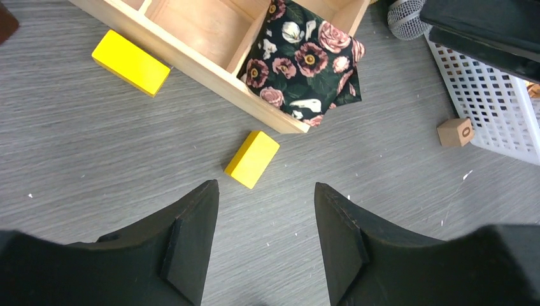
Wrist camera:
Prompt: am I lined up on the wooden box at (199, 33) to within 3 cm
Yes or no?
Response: No.

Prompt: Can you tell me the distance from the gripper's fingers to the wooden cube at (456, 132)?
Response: 34 cm.

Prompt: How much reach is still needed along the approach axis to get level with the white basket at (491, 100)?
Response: 19 cm.

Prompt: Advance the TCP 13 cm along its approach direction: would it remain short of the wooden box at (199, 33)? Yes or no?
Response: Yes.

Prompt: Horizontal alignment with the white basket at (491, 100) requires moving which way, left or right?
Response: Right.

